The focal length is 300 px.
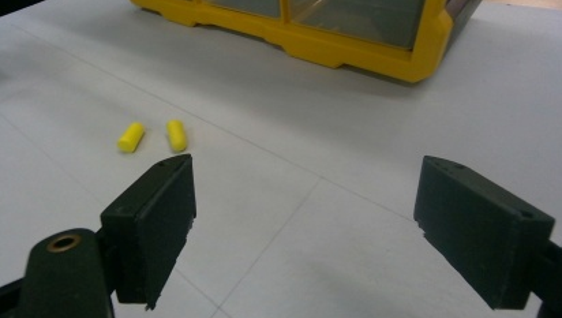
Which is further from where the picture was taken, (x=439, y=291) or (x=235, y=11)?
(x=235, y=11)

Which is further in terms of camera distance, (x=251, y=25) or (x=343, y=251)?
(x=251, y=25)

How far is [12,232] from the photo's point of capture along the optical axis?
180mm

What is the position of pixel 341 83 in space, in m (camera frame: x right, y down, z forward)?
(0.050, -0.062, 0.247)

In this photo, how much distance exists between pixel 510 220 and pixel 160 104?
0.822ft

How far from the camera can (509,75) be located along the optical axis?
0.233 m

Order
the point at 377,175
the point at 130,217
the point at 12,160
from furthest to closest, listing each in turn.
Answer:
the point at 12,160, the point at 377,175, the point at 130,217

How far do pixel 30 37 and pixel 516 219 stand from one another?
50.5cm

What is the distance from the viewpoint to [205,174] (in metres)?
0.197

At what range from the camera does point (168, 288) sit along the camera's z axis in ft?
0.490

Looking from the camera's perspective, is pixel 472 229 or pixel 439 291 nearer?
pixel 472 229

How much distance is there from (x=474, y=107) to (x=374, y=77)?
0.077 metres

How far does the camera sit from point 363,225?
6.40 inches

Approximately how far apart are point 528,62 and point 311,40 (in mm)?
178

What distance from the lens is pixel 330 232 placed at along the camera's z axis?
16.2 centimetres

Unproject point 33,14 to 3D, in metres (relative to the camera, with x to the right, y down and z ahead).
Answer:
(-0.358, -0.209, 0.422)

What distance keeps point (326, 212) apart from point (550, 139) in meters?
0.153

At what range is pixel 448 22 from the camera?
0.191 meters

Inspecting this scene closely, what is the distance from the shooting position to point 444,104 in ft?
0.719

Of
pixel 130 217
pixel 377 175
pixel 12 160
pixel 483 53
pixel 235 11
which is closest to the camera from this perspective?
pixel 130 217

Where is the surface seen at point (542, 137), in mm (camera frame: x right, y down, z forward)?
(168, -14, 192)

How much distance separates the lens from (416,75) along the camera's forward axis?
0.217 meters

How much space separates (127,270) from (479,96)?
0.822 feet
